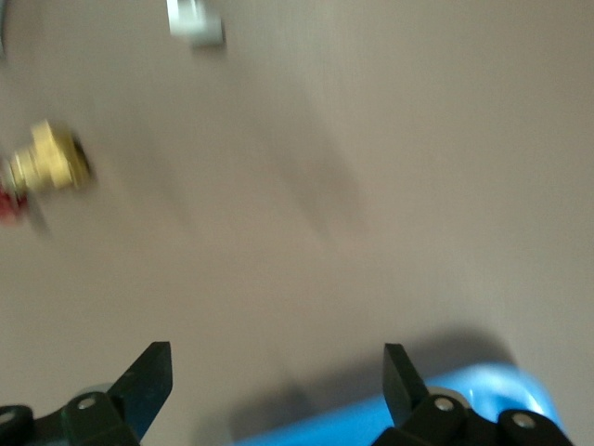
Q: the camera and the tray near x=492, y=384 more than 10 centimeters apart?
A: Yep.
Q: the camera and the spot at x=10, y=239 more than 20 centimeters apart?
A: Yep.
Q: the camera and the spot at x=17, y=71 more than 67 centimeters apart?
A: Nope.
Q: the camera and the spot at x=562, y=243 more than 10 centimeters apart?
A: Yep.
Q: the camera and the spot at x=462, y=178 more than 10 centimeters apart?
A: Yep.
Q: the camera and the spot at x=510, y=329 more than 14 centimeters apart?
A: Yep.
